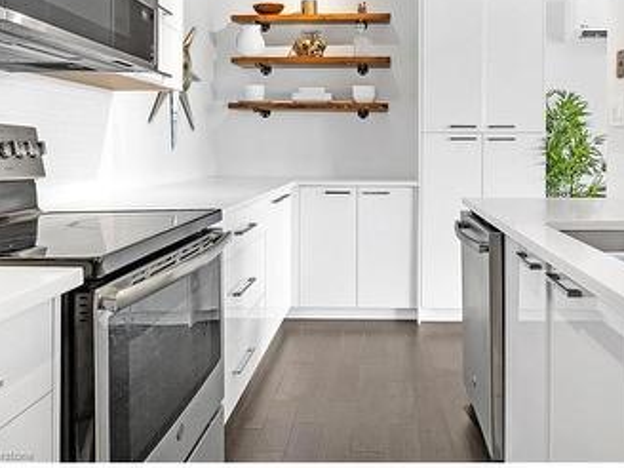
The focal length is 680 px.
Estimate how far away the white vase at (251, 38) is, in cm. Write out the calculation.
Edge pixels: (251, 24), (251, 56)
Physical size ≈ 21.2 cm
Apparent size = 56 − 24 = 32 px
Depth = focal length × physical size / apparent size = 680 × 21.2 / 32 = 450.5 cm
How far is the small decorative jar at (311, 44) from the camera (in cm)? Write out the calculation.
Edge pixels: (292, 44), (326, 44)
Physical size ≈ 23.0 cm
Apparent size = 326 − 292 = 34 px
Depth = focal length × physical size / apparent size = 680 × 23.0 / 34 = 460.0 cm
